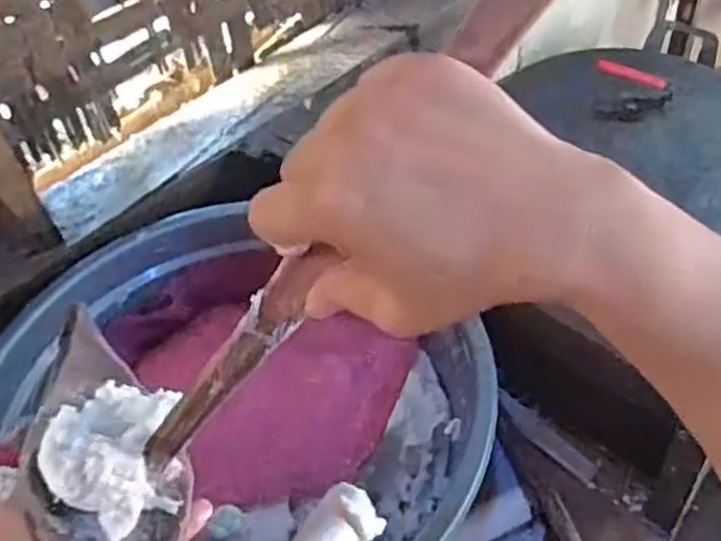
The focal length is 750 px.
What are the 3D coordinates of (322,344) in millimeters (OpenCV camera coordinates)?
(-30, 68, 733)

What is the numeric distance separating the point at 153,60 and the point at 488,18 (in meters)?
0.77

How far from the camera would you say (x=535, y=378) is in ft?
2.55

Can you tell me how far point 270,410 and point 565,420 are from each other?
11.64 inches

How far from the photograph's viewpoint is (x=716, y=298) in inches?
9.58

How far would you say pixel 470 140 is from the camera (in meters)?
0.22

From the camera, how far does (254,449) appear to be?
0.69 metres

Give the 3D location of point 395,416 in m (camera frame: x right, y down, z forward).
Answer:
(0.037, 0.129, 0.685)

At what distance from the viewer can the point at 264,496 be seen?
0.66 meters

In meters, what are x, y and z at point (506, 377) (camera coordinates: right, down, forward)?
(0.158, 0.111, 0.784)

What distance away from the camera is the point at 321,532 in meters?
0.45

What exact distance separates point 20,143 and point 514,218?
794 mm

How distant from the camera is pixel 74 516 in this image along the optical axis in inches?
12.59

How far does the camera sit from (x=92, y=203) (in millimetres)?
907

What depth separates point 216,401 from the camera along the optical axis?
325 mm
